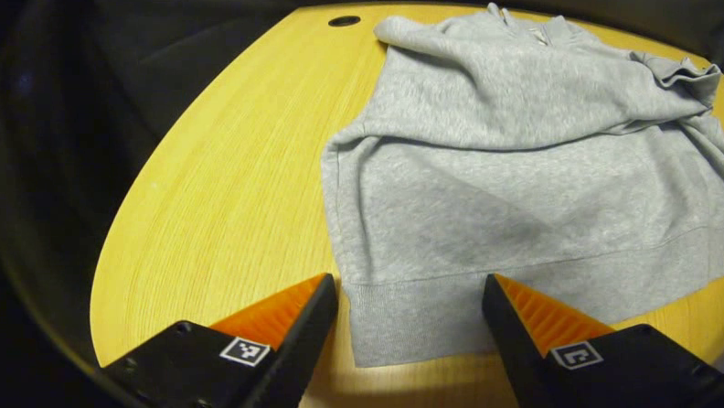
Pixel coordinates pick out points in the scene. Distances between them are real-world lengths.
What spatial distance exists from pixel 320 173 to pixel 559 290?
178 mm

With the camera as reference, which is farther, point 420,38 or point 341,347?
point 420,38

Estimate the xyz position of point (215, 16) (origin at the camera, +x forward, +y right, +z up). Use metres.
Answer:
(0.413, -0.318, 0.389)

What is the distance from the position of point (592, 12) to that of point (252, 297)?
0.728 metres

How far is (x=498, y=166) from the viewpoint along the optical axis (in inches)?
7.17

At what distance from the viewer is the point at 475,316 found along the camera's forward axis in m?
0.133

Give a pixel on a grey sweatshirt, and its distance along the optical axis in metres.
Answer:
(526, 165), 0.178 metres

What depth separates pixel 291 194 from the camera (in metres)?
0.203

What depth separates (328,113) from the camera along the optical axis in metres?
0.247

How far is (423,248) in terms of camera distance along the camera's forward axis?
159mm

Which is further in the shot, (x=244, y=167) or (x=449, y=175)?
(x=244, y=167)

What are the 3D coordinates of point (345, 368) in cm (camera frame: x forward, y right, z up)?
(13.4, -1.4, -10.0)

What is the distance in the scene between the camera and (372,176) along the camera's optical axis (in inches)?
7.56

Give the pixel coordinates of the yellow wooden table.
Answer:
[224, 192]

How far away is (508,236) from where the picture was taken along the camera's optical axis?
15.3 centimetres

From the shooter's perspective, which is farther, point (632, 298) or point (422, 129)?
point (422, 129)

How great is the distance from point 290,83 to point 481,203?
24.3cm

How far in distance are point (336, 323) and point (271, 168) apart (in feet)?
0.449

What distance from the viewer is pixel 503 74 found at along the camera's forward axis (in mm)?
183
